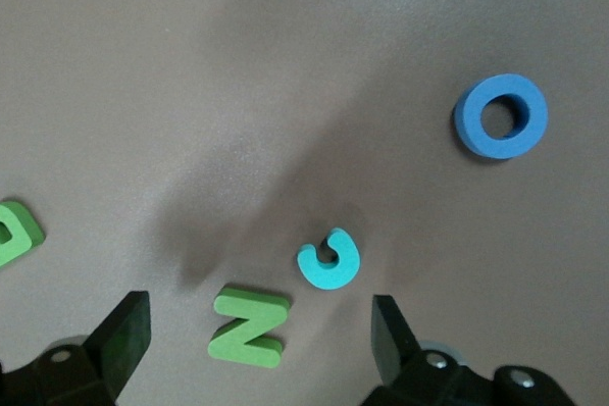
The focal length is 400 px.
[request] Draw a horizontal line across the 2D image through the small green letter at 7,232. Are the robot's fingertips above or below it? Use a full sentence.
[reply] In the 2D image, the robot's fingertips are below the small green letter at 7,232.
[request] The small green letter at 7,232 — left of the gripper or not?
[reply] yes
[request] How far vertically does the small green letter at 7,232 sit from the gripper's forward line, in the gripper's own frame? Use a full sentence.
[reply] Viewed through the wrist-mounted camera, the small green letter at 7,232 is displaced vertically from the gripper's boresight by 32 mm up.
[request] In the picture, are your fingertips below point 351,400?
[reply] No.
